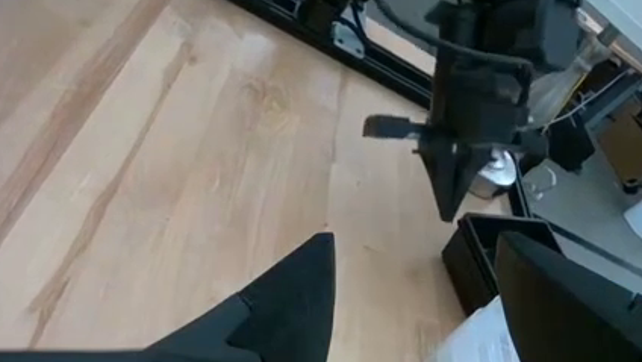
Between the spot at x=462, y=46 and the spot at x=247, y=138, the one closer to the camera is the spot at x=462, y=46.
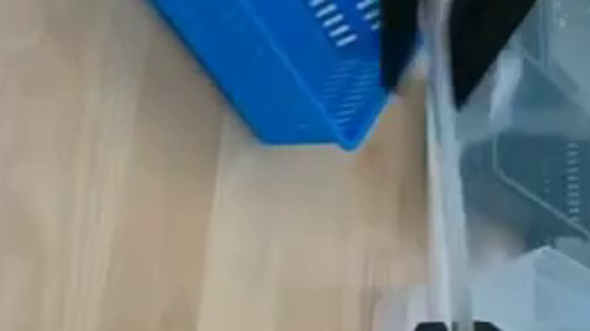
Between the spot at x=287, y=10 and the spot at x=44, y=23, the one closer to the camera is the spot at x=44, y=23.
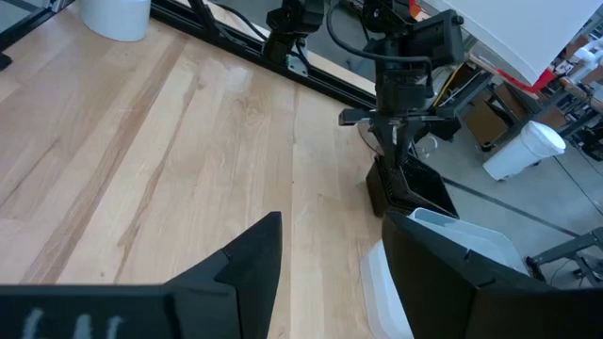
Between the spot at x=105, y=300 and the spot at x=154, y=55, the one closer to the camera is the spot at x=105, y=300.
